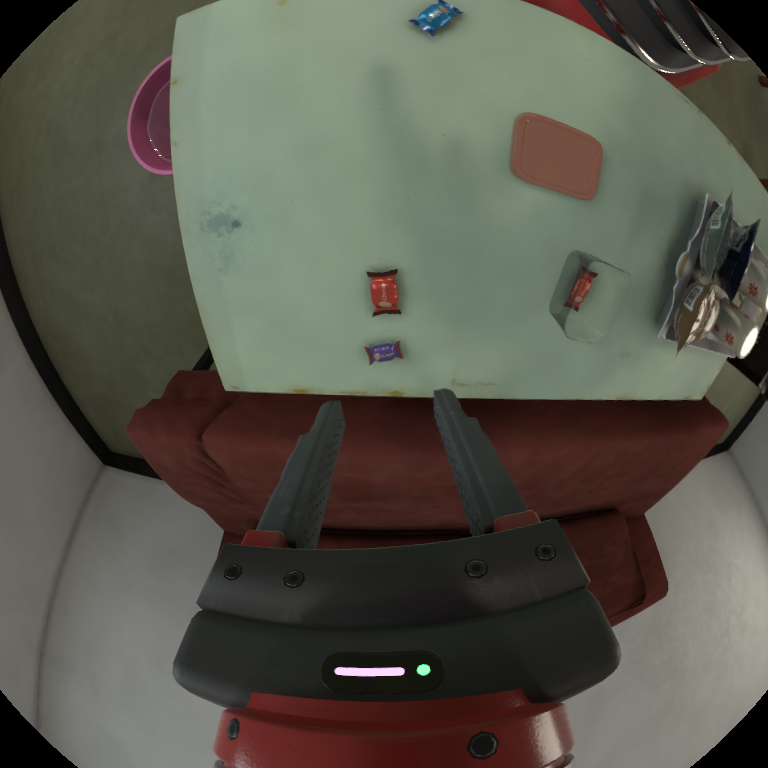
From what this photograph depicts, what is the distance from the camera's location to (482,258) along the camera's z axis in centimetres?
27.1

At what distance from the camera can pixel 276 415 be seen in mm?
511

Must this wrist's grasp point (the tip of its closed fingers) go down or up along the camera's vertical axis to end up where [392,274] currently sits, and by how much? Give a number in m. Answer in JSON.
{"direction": "up", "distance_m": 0.122}

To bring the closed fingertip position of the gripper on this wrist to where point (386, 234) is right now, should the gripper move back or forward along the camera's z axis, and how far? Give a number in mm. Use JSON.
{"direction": "forward", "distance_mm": 90}

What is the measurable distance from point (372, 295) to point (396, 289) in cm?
2.5

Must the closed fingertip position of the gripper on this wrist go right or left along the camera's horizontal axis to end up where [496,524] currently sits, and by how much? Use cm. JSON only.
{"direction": "right", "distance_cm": 2.8}

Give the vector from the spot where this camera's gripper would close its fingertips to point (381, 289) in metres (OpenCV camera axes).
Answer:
(-0.005, -0.108, 0.116)

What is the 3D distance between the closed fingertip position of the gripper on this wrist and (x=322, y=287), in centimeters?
18.2

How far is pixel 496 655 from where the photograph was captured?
0.098 feet

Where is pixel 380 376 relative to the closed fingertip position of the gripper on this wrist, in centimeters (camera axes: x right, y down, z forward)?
(-0.7, -2.3, 20.4)

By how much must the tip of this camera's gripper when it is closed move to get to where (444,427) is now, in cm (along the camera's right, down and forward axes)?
(2.5, 0.6, -3.5)

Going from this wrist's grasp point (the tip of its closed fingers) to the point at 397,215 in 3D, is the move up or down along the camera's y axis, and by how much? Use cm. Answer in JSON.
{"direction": "up", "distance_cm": 17.1}

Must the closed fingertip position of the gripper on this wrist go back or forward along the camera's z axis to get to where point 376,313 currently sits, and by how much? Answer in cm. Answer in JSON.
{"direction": "forward", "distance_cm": 14.0}

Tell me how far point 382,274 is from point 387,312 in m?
0.04

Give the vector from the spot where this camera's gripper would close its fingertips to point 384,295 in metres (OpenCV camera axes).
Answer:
(-0.002, -0.102, 0.119)

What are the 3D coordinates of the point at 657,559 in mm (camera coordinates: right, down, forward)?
(1171, 751, 711)

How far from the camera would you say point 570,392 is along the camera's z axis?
1.292 feet

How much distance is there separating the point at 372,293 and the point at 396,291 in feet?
0.08

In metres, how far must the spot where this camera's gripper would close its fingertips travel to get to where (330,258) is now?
0.18

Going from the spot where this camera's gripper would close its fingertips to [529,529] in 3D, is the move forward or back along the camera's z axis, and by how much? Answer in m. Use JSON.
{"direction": "back", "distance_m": 0.113}
